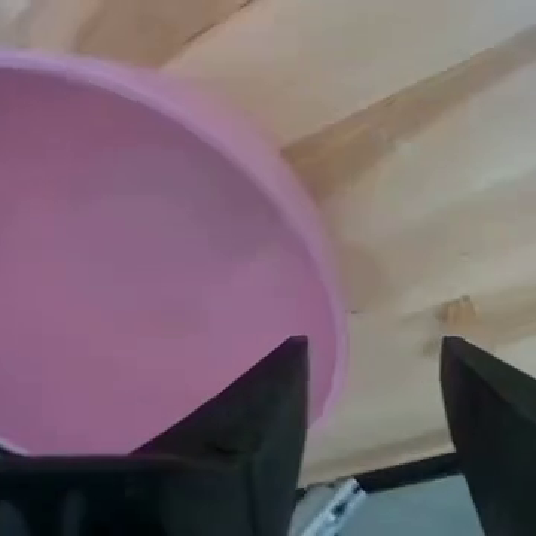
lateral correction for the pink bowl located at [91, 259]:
left
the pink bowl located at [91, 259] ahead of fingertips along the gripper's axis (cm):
9.8
